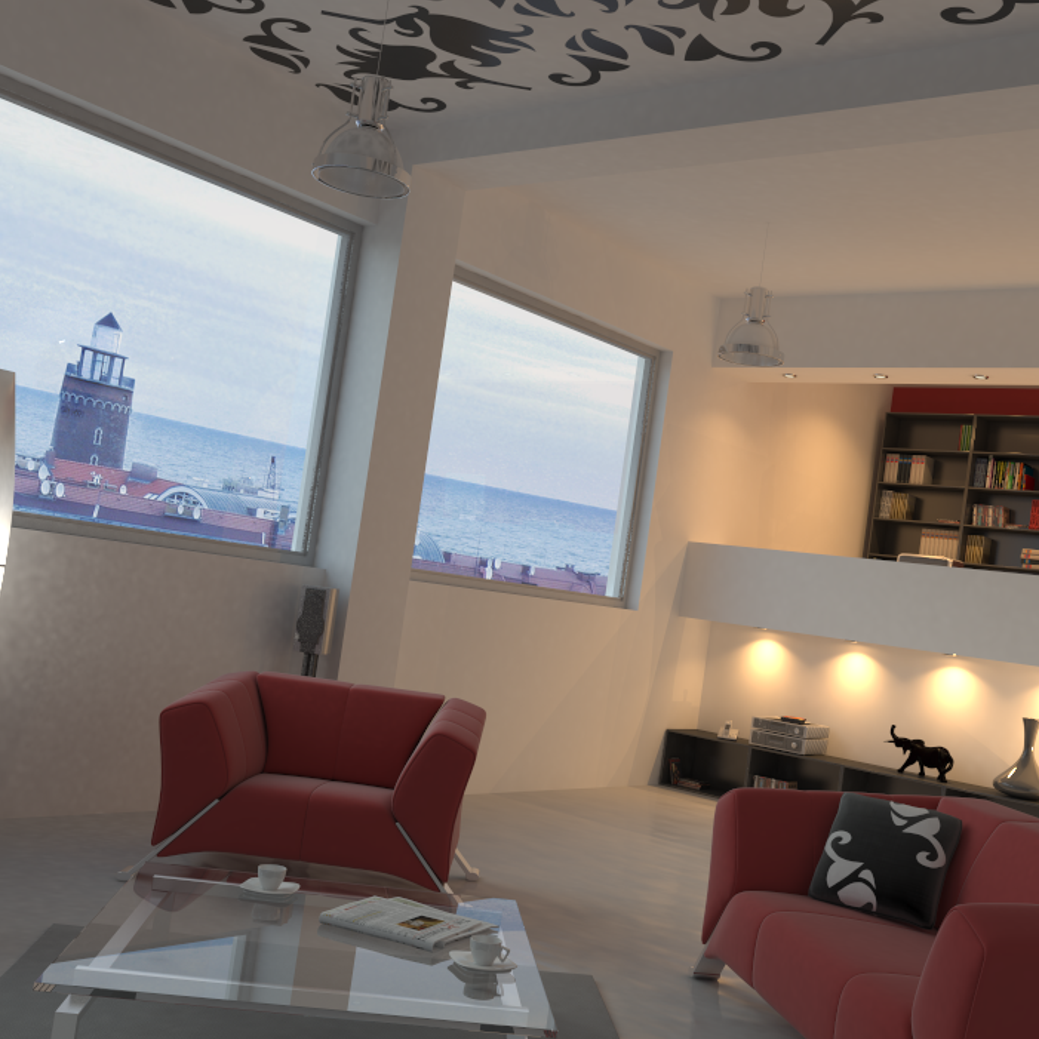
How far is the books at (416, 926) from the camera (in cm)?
350.8
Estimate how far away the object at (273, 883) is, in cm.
369.2
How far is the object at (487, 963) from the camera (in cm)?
325.3
